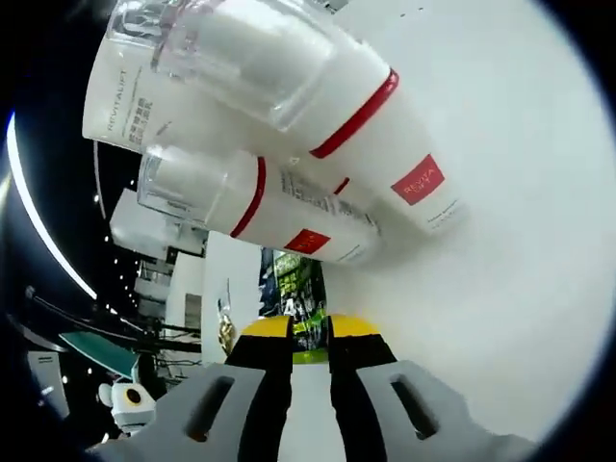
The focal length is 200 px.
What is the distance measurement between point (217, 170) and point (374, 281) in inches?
3.90

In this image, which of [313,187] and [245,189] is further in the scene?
[313,187]

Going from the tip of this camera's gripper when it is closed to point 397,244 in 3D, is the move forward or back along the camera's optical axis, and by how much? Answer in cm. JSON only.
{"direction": "back", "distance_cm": 2.2}

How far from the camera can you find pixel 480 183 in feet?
0.244

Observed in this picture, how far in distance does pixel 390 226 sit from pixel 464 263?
4.9cm

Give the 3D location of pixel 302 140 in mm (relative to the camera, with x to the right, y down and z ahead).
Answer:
(-2, -20, 43)

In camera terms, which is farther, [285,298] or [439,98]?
[285,298]

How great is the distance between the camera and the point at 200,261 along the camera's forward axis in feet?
5.922

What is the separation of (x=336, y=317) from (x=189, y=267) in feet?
6.578

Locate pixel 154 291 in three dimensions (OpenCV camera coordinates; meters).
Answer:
(-4.100, 1.705, 4.031)

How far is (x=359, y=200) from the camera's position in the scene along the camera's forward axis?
0.393 ft

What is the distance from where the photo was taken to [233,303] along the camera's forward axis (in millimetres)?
272

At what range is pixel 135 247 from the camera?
344.2cm

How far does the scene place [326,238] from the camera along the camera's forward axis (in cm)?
8.6

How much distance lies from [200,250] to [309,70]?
4741 mm

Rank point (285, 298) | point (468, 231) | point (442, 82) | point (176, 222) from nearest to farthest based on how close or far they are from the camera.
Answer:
point (468, 231) → point (442, 82) → point (285, 298) → point (176, 222)

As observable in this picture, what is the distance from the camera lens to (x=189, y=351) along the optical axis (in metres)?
0.508

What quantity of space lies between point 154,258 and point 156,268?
28.7cm

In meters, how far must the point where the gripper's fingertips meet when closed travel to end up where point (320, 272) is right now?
0.028

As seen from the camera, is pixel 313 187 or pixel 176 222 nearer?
pixel 313 187

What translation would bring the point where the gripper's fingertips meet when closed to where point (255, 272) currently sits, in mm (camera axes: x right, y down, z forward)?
(-77, 1, 109)

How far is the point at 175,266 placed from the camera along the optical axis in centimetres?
174.9

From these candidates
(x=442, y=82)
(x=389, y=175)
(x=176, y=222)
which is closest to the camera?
(x=389, y=175)

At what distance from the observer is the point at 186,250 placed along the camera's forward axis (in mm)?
3903

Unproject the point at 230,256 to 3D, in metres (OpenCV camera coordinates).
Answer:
(-0.137, 0.051, 0.332)

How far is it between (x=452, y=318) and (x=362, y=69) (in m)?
0.102

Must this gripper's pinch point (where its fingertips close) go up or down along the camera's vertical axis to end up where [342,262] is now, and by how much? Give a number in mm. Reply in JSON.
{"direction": "up", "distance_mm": 37}
